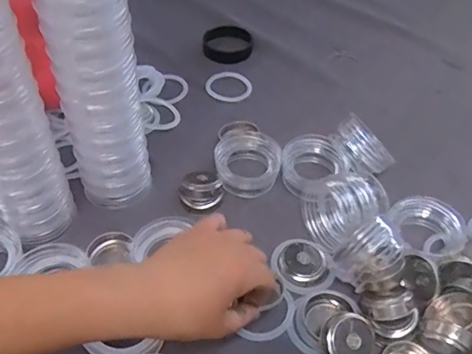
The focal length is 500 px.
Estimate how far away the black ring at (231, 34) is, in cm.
69.4
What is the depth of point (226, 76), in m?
0.646
